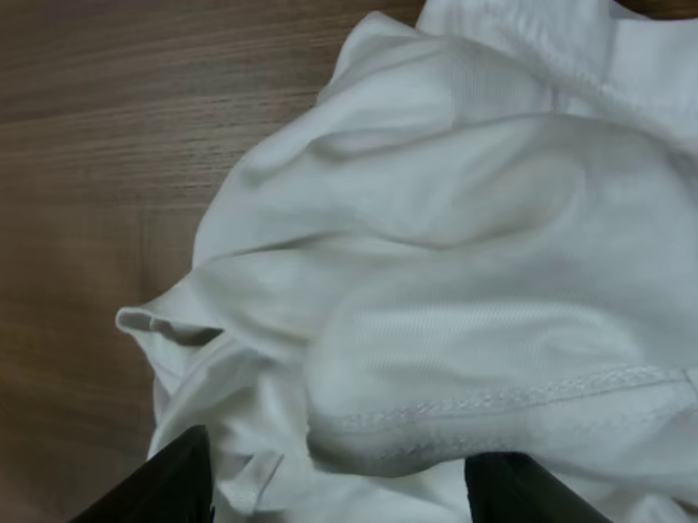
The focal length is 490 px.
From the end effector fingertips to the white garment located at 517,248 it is 2.0 in.
